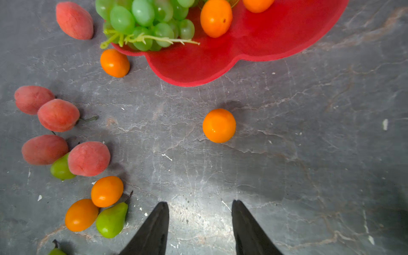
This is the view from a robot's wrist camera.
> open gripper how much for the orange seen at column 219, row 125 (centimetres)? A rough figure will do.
about 3 centimetres
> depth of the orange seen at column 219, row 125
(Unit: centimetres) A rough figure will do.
about 13 centimetres
